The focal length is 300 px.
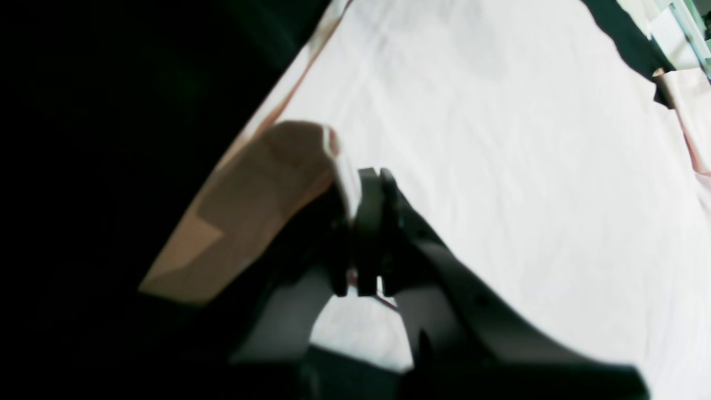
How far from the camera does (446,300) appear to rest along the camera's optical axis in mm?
65

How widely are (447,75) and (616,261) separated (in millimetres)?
230

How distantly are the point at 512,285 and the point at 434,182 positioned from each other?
9.1 centimetres

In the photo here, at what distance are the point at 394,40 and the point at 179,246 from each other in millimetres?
170

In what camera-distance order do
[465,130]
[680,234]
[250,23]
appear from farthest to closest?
[680,234]
[465,130]
[250,23]

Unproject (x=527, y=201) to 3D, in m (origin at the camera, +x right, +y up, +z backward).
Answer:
(0.124, 0.001, -0.225)

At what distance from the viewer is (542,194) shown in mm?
236

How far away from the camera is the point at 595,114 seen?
299mm

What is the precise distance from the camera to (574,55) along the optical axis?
0.303 m

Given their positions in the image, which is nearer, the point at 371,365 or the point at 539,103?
the point at 371,365

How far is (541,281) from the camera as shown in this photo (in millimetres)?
218

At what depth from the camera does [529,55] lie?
26.3cm

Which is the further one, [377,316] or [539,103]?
[539,103]

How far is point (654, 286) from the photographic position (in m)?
0.296

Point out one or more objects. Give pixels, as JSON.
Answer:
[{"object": "shirt", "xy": [261, 211]}]

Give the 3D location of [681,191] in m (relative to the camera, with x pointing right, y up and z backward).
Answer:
(0.404, 0.015, -0.374)

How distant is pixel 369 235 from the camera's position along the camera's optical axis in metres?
0.095

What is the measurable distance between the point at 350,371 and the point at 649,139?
1.427 ft
